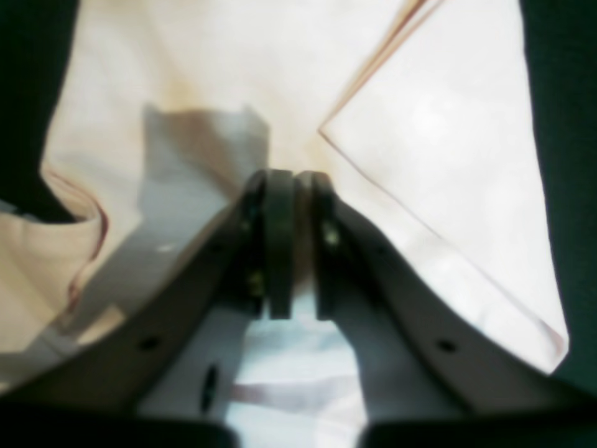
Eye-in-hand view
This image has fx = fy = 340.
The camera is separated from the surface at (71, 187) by 10.5 cm.
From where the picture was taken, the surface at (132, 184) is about 10.2 cm away.
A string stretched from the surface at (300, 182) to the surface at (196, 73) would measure 4.5 cm.
